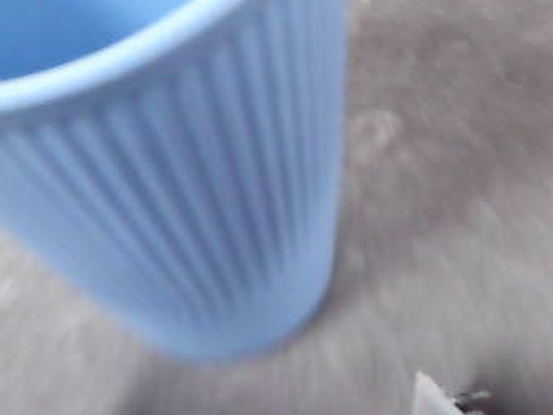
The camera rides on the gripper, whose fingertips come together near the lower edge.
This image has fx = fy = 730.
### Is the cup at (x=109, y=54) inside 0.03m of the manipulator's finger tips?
No.

